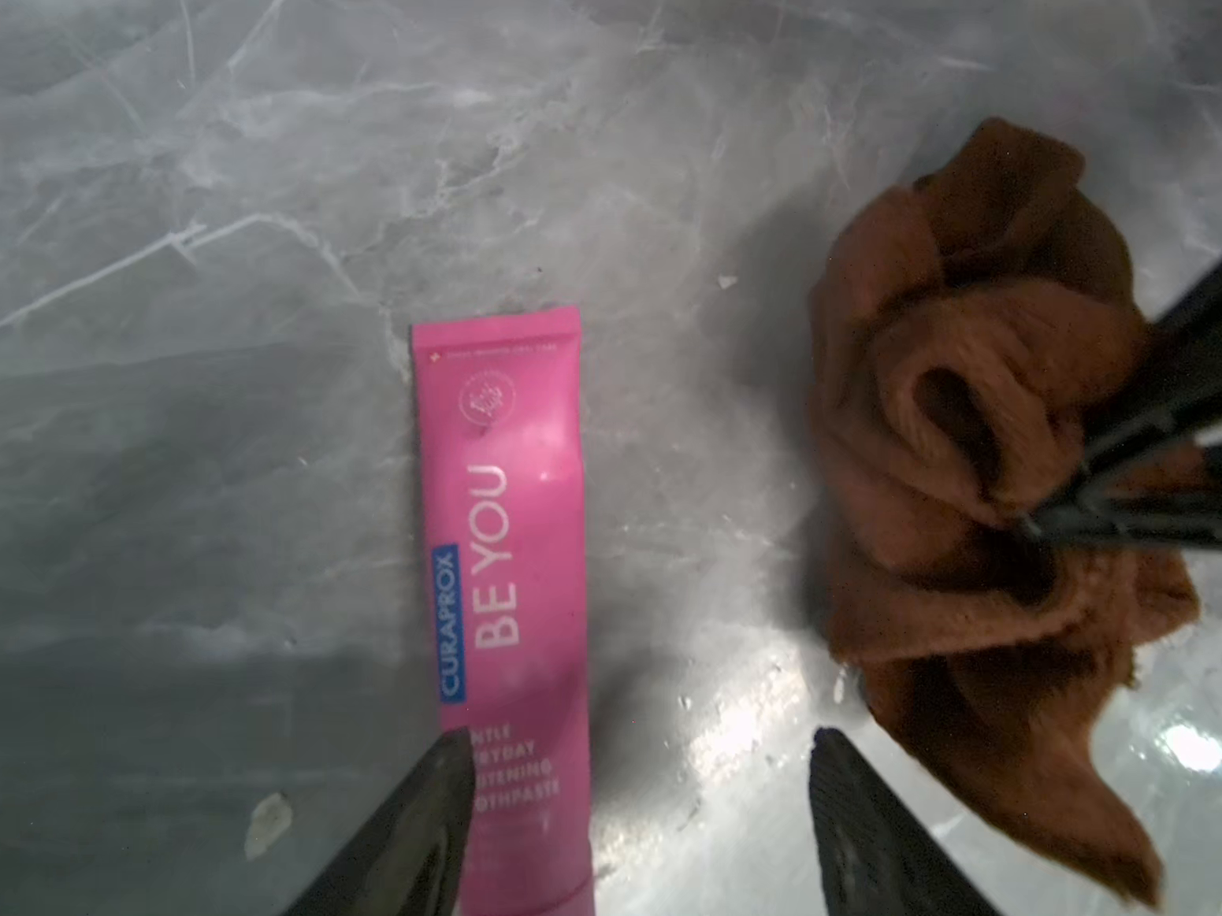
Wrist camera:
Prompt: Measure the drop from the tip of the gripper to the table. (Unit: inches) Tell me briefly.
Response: The tool tip's height over the table is 1.8 inches.

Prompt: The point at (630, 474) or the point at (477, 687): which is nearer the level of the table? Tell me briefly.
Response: The one that's lower is the point at (630, 474).

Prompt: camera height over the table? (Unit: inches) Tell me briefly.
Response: The camera is 5.8 inches above the table.

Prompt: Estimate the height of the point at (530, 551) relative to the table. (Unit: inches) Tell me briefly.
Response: The point at (530, 551) is 0.8 inches above the table.

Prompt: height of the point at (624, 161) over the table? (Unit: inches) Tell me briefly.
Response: Relative to the table, the height of the point at (624, 161) is 0.0 inches.

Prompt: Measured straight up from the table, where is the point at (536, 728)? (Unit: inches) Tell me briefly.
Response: The point at (536, 728) is 0.7 inches above the table.

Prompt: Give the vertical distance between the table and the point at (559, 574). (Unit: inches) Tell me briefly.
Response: Measured up from the table, the point at (559, 574) is at 0.7 inches.

